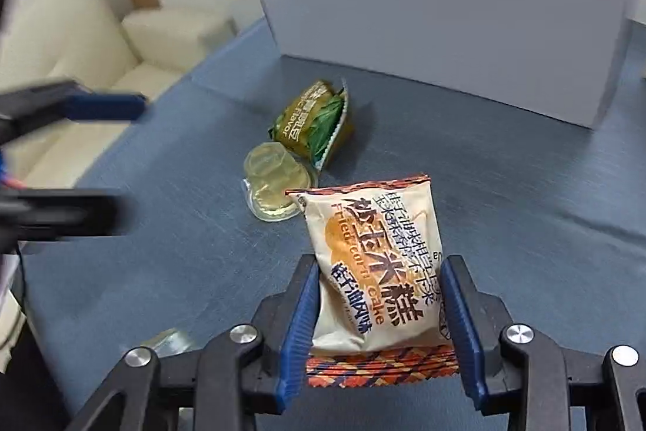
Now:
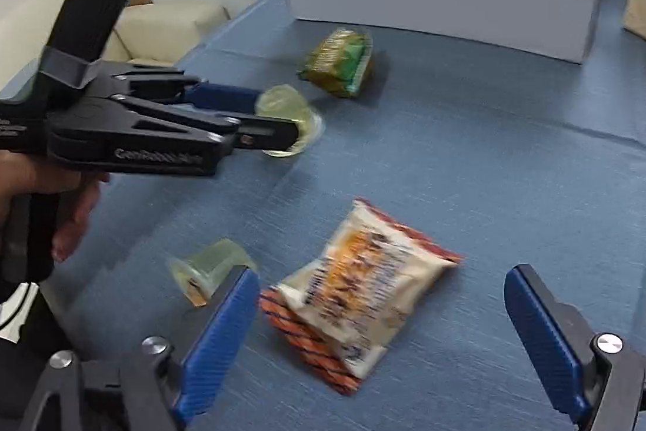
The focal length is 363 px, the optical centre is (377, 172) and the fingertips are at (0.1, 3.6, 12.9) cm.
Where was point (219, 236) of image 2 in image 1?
[176, 316]
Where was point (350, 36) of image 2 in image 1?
[324, 98]
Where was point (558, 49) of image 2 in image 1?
[568, 112]
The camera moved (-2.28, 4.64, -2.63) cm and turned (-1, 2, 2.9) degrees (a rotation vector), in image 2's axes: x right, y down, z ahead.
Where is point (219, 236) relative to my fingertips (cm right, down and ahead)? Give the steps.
Same point in image 1: (176, 316)
Lens distortion: too large to triangulate
Depth by eye: about 19.8 cm
Right of the camera: about -9.4 cm
Down from the camera: about 3.8 cm
Offset = (right, down, depth) - fingertips = (-9.4, 3.8, 19.8) - (0.1, 3.6, 12.9) = (-9.5, 0.2, 6.9) cm
Is that point where the fingertips would close? no
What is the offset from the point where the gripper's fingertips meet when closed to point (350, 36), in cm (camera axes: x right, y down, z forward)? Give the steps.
Same point in image 1: (324, 98)
Lens distortion: too large to triangulate
Depth by eye: about 23.6 cm
Right of the camera: about -1.9 cm
Down from the camera: about -9.3 cm
Offset = (right, down, depth) - fingertips = (-1.9, -9.3, 23.6) - (0.1, 3.6, 12.9) = (-2.0, -12.9, 10.7) cm
Is that point where the fingertips would close? no
